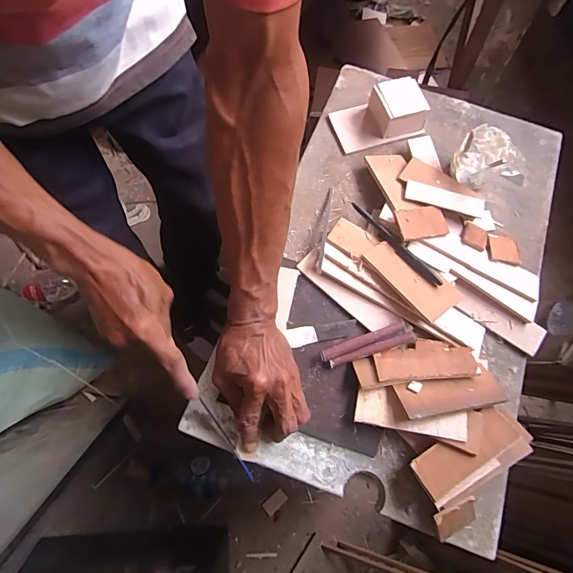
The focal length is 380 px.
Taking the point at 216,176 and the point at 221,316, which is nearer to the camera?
the point at 216,176

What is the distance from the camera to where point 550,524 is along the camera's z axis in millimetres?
680

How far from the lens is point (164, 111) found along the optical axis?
0.493 meters

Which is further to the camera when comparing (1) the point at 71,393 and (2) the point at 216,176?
(1) the point at 71,393

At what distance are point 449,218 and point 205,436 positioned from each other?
0.397m

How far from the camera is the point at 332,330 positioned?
0.444 metres

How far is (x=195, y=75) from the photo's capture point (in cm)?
51.0

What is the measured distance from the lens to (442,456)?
37.5 centimetres

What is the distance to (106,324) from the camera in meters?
0.355

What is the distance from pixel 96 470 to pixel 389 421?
2.584 ft

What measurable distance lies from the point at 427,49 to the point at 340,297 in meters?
1.301

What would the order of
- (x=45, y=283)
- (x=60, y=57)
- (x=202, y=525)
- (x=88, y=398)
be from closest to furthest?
(x=60, y=57)
(x=202, y=525)
(x=88, y=398)
(x=45, y=283)

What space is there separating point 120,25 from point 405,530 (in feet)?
3.437

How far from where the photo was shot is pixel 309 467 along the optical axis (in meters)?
0.398

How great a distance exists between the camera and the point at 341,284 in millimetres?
456

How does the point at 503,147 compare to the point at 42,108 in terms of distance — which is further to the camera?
the point at 503,147

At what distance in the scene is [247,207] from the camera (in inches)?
12.28

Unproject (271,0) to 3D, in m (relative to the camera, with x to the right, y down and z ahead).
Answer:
(-0.008, -0.157, 0.207)

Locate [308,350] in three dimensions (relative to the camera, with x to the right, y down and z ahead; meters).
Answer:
(0.026, 0.073, 0.436)

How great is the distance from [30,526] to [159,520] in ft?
1.268

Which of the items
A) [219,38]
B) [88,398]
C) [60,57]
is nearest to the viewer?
[219,38]

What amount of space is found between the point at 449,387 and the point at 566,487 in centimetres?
49.6

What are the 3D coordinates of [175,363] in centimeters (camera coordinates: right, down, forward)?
(-10.9, 7.6, 37.7)
